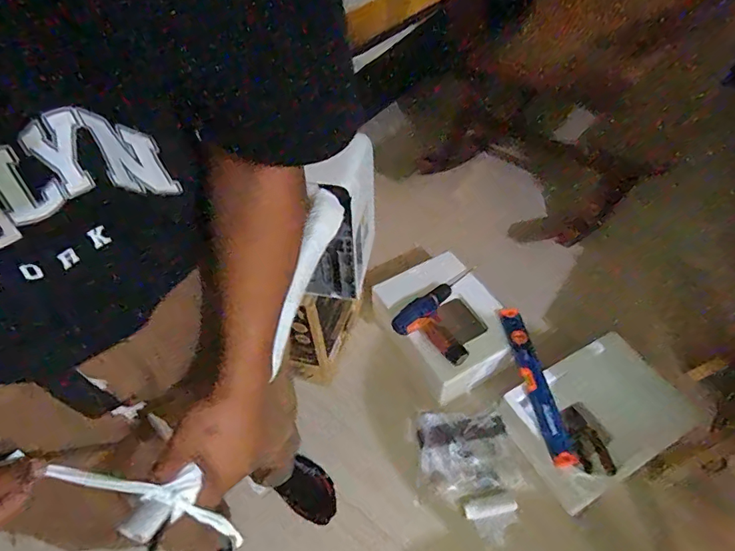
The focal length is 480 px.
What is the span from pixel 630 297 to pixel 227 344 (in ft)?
3.72

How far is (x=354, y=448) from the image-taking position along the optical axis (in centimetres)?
121.3

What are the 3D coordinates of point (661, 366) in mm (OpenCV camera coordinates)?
(704, 217, 1138)

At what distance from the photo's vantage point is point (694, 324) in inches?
42.57

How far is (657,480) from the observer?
107.0 centimetres

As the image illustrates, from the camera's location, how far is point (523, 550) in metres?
1.06

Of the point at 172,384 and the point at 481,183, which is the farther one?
the point at 481,183

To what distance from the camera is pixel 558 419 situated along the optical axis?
1.09 metres

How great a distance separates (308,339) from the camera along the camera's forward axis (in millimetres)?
1163

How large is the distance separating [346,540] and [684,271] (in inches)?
39.05

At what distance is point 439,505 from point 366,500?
0.565 ft

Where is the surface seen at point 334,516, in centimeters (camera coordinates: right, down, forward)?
(-7.5, 56.0, 112.3)

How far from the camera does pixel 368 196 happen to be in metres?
0.98

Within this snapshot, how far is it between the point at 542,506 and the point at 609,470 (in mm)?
176

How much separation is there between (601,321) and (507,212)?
0.53 metres

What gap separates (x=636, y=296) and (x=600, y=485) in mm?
484

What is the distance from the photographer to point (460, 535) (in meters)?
1.07

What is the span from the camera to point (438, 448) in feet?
3.86

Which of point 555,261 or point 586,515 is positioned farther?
point 555,261

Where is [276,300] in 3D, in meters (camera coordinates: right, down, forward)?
(-0.090, 0.025, 0.481)

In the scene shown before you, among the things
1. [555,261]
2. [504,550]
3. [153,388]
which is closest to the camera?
[153,388]

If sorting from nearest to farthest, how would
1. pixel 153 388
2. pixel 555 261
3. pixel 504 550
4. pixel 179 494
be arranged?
pixel 179 494 → pixel 153 388 → pixel 504 550 → pixel 555 261

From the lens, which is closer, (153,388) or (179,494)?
(179,494)
